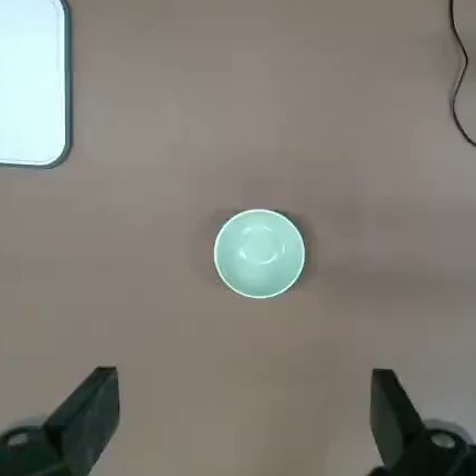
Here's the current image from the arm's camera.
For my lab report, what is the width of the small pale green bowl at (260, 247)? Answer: About 12.2cm.
